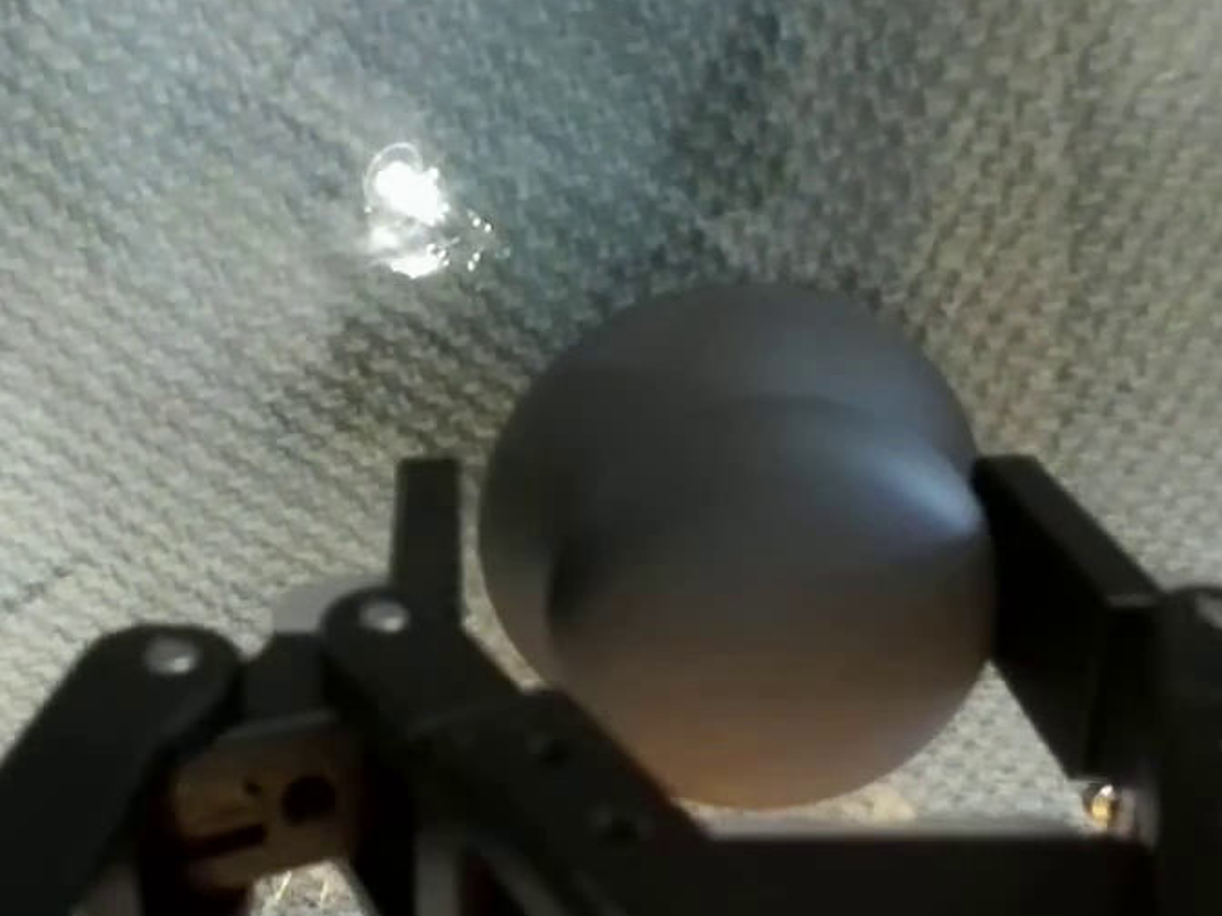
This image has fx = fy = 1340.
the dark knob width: 56 millimetres
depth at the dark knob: 141 millimetres
